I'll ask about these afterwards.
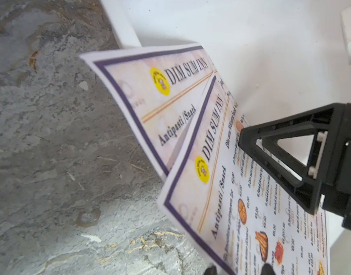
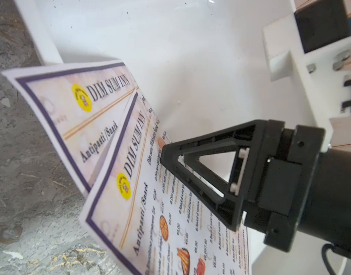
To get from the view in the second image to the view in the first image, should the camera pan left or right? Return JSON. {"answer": "left"}
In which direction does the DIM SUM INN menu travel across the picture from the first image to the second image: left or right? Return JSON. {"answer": "left"}
